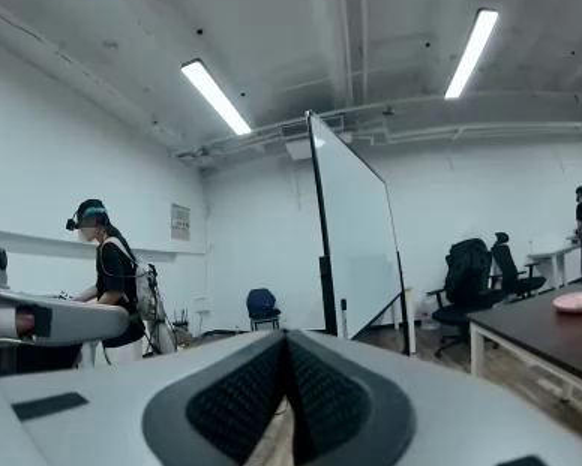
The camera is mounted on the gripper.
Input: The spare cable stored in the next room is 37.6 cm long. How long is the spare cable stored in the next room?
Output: 37.6 cm
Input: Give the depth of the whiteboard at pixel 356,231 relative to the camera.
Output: In camera coordinates, the whiteboard at pixel 356,231 has a depth of 1.00m.
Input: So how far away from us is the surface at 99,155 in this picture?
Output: The surface at 99,155 has a depth from the camera of 2.18m.
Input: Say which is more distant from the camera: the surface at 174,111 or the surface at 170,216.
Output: Depth comparison of the surface at 174,111 and the surface at 170,216: the farther is the surface at 170,216.
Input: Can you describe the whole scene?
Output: This is a wide, distorted view of a white-walled room with strip lights and exposed pipes on the ceiling. A person in dark clothes and head-mounted gear sits working on the left, and a large board on a stand is near the middle. Office chairs and a dark-topped table are on the right, with part of the gripper in the foreground.
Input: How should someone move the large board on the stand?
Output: Hold it by its frame or stand with both hands and move it slowly so that it doesn't tip over.
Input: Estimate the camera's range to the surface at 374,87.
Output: The surface at 374,87 sits 2.97m from the camera.
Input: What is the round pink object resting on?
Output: It is resting on the dark-topped table at the right.
